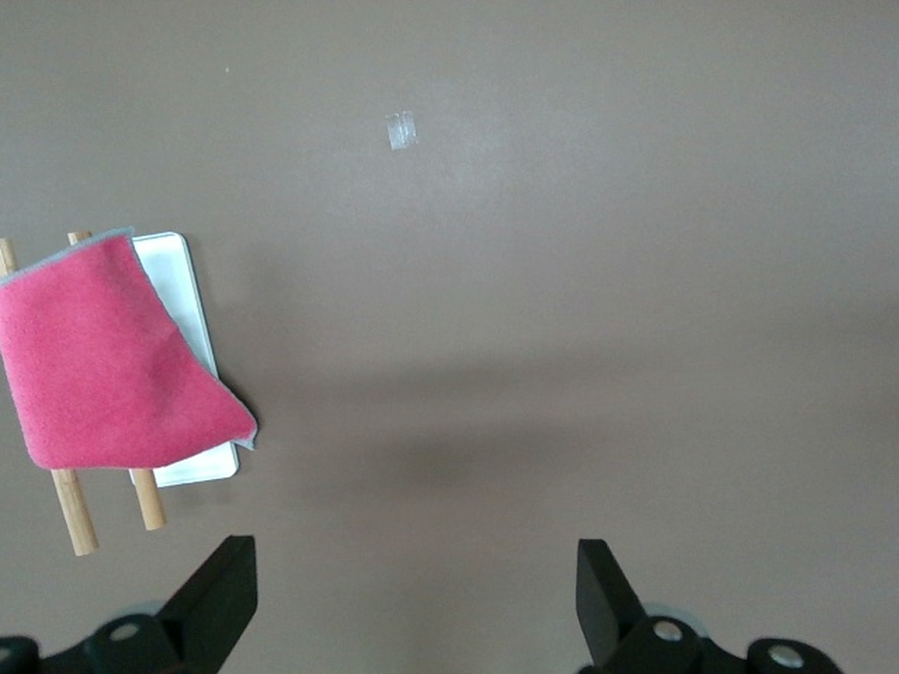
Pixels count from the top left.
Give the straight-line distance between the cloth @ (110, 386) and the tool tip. 36.0cm
